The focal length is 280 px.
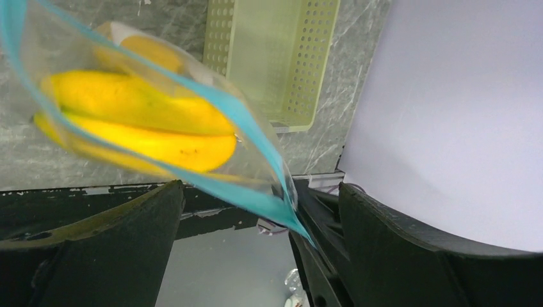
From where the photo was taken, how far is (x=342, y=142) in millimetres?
800

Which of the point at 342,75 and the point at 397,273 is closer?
the point at 397,273

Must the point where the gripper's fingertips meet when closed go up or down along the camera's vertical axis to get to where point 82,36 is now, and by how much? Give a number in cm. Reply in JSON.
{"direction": "up", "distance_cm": 15.3}

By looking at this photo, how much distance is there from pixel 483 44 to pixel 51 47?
80.4cm

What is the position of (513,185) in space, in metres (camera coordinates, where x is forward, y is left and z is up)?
(0.585, -0.519, -0.065)

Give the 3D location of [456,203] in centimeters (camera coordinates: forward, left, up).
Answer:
(65.6, -44.6, -11.5)

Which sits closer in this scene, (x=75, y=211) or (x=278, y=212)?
(x=278, y=212)

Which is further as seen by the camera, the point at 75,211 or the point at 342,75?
the point at 342,75

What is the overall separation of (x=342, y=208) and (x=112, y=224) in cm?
10.2

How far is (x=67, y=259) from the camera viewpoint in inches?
2.58

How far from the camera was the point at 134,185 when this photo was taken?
1.386 feet

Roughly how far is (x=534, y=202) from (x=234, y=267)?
2.166 feet

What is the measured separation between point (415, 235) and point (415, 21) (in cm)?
82.0

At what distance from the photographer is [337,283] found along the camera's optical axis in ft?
0.557

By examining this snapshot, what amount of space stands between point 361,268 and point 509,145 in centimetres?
67.9

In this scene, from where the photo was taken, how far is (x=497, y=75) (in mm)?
602

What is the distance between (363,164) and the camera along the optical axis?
2.705ft

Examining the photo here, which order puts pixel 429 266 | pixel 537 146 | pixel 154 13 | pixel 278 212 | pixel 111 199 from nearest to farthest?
pixel 429 266, pixel 278 212, pixel 154 13, pixel 111 199, pixel 537 146

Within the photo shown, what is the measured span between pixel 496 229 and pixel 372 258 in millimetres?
696

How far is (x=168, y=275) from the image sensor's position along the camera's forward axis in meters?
0.529

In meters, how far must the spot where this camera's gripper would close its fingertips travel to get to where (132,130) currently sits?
0.105

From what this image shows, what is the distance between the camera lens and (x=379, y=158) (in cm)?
79.1

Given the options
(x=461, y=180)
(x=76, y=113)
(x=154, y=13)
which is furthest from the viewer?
(x=461, y=180)

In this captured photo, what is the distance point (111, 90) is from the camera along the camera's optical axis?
18.7 cm

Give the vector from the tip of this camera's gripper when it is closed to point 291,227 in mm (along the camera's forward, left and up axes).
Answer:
(12, -18, -25)

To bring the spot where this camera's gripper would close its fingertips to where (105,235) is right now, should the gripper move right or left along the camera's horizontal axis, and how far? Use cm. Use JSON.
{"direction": "left", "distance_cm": 4.3}

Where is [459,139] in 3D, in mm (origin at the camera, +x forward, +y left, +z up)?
(653, -450, 37)
